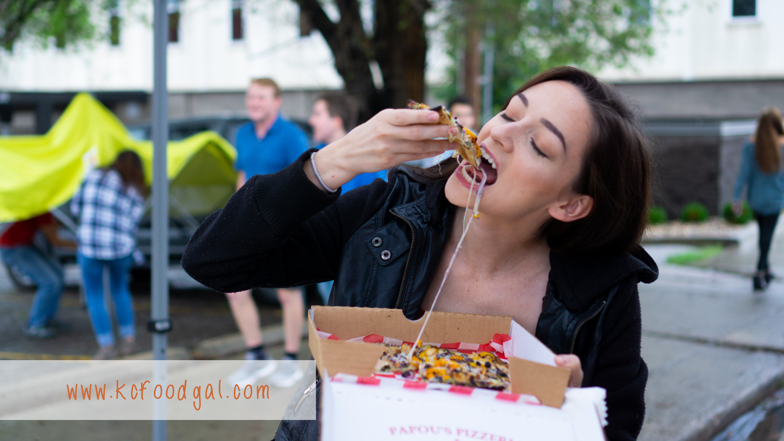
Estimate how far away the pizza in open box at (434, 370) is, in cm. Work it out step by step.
Edge pixels: (380, 356), (508, 373)
Real size ≈ 27.4 cm
Size in the image = √((508 − 380)² + (373 − 356)²) = 129 px
Focal length ≈ 630 px
Distance from the camera = focal length × real size ÷ size in the image = 630 × 27.4 ÷ 129 = 133.8 cm
